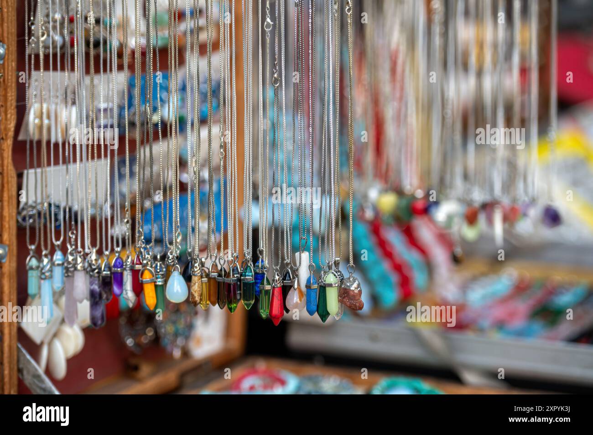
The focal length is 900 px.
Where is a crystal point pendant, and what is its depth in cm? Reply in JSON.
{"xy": [96, 303], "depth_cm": 61.5}
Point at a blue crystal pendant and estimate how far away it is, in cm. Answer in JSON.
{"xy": [47, 288], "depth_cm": 62.5}
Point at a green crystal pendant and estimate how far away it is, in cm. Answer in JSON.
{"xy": [322, 302], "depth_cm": 58.6}
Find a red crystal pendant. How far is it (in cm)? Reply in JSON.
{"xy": [276, 305], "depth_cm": 59.1}
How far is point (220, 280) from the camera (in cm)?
59.4
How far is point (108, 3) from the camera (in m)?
0.630
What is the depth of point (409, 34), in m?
0.928
